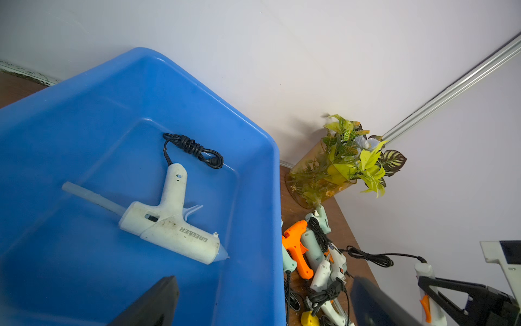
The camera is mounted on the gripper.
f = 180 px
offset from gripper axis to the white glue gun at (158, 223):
left by 0.142 metres and down by 0.080 metres
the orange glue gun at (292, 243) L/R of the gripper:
right
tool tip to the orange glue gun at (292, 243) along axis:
0.254 metres
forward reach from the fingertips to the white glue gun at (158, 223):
0.136 metres
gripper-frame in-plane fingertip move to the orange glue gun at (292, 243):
right by 0.074 metres and down by 0.237 metres
